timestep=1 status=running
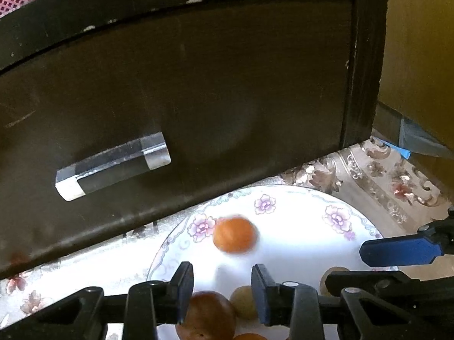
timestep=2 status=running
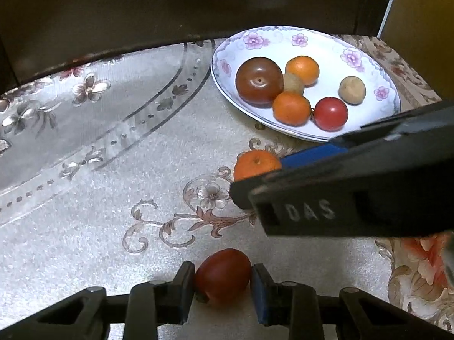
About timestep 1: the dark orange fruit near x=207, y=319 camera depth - 6.4 in
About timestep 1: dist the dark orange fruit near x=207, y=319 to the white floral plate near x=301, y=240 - 4.2 in
